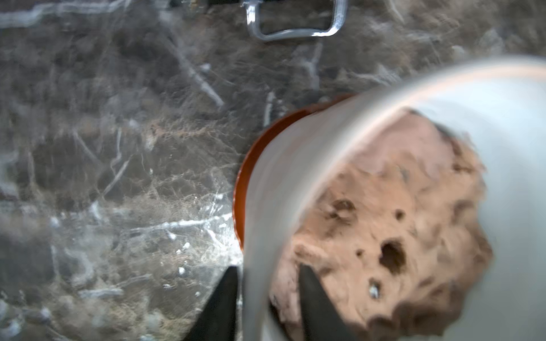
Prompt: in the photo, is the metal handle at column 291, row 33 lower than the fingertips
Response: no

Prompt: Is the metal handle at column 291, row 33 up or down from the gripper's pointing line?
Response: up

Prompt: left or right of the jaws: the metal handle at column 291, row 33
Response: right

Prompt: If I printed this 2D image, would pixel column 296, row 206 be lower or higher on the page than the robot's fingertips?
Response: higher

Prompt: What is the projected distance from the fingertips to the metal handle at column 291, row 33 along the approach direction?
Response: around 19.4 centimetres

